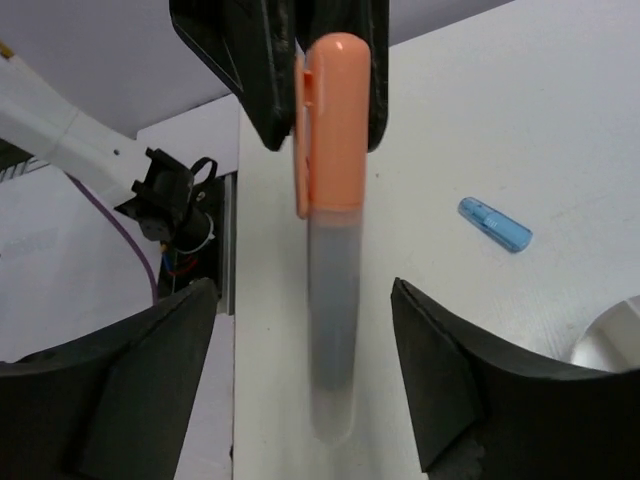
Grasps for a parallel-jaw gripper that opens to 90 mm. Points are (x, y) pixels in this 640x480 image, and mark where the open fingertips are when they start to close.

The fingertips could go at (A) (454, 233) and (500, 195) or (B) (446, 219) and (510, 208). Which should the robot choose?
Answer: A

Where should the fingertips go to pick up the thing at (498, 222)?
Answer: [[477, 239], [506, 209]]

